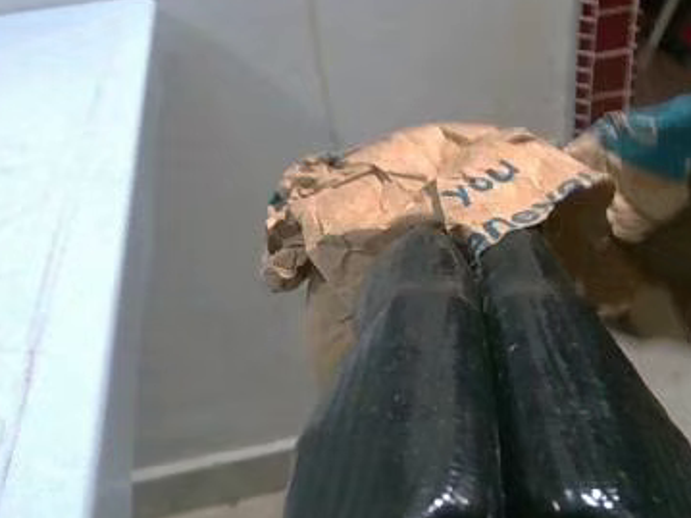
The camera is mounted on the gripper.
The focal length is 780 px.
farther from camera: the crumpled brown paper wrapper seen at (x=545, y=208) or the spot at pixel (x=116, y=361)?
That would be the spot at pixel (x=116, y=361).
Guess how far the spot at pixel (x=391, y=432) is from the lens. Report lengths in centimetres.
Roughly 6.1 centimetres.
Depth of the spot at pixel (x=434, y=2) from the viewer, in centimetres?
The spot at pixel (x=434, y=2) sits about 86.2 centimetres away.
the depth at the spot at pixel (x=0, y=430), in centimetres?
I'd estimate 28.6 centimetres.
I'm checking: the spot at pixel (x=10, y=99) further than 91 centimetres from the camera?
no
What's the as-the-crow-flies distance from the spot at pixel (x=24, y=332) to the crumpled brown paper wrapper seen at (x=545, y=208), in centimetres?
They're about 28.5 centimetres apart.
